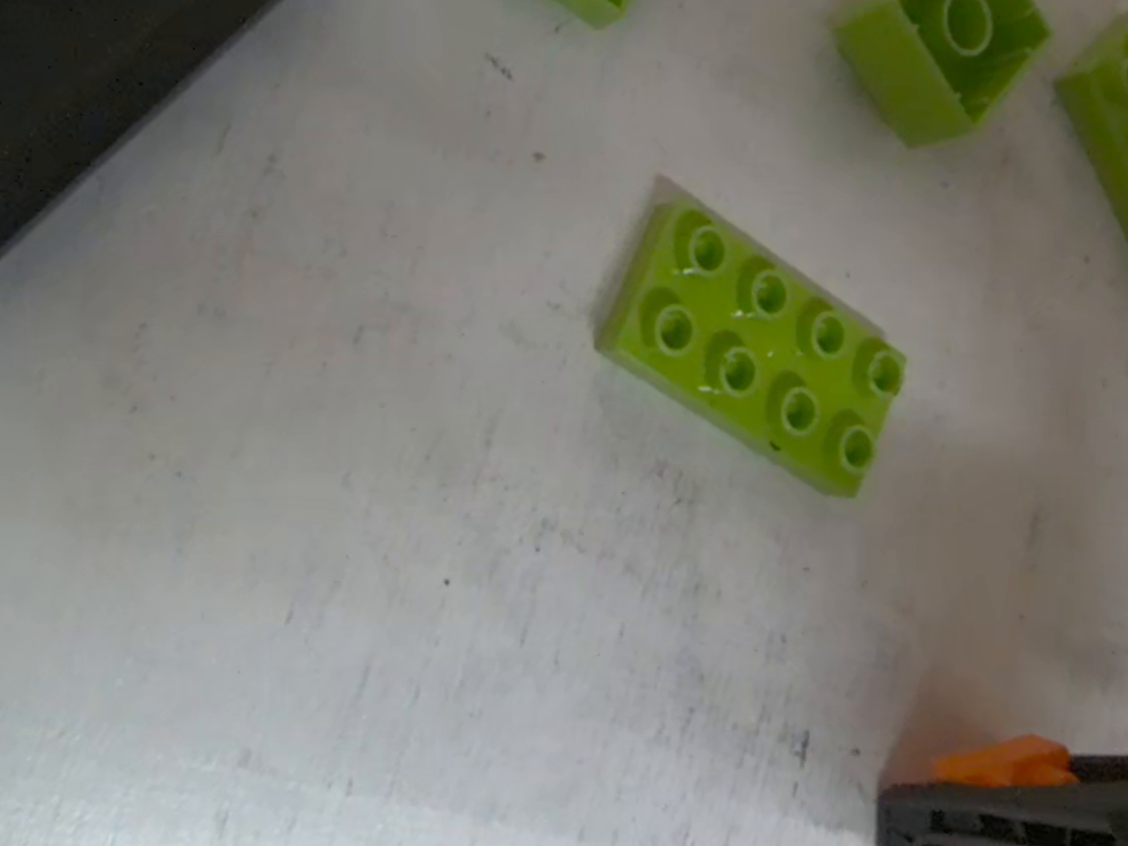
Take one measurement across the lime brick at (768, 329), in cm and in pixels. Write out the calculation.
Real size ≈ 3.3 cm
Edges: (711, 420), (802, 278)
Size in pixels = √((802 − 711)² + (420 − 278)²) = 169 px
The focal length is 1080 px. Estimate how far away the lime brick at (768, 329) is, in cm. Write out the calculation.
Depth = focal length × real size ÷ size in pixels = 1080 × 3.3 ÷ 169 = 21.1 cm
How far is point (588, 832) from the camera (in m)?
0.207
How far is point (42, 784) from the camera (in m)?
0.170
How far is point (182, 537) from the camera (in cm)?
17.8
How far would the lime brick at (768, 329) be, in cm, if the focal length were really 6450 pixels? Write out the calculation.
Depth = focal length × real size ÷ size in pixels = 6450 × 3.3 ÷ 169 = 125.9 cm
